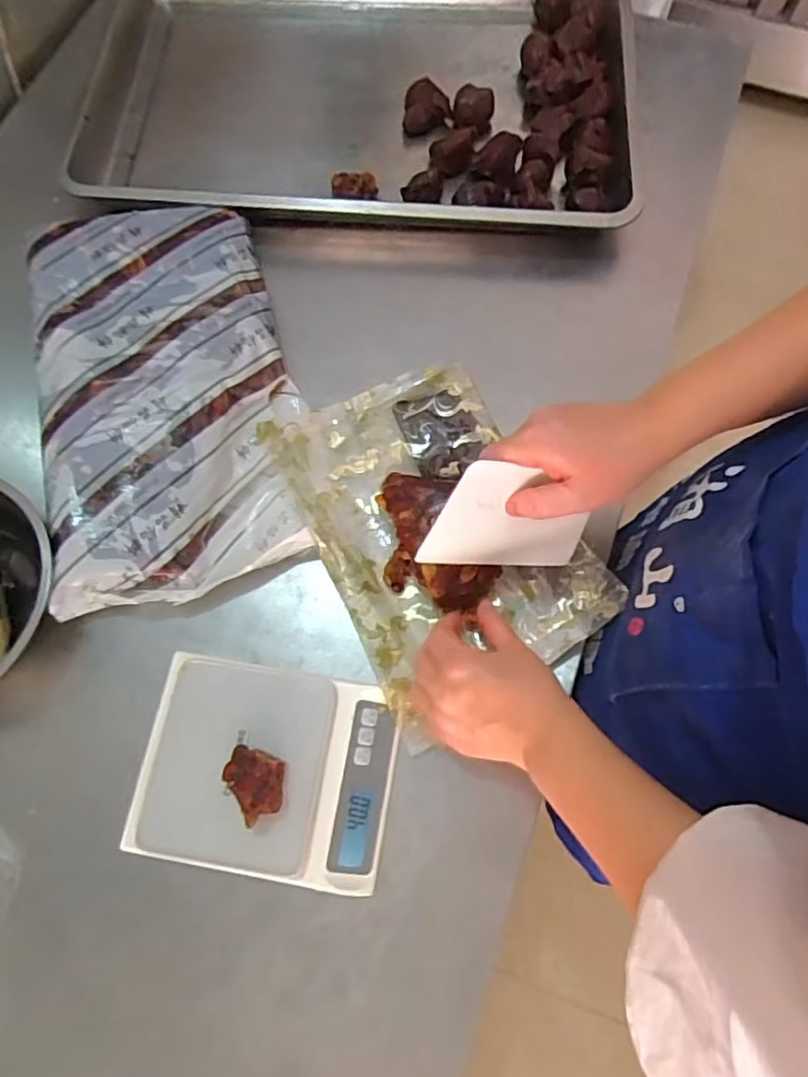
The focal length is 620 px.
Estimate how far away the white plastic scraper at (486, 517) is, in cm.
45.8
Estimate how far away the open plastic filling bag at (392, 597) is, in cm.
53.0
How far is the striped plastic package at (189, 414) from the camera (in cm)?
56.2
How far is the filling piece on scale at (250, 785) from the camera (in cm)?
43.5
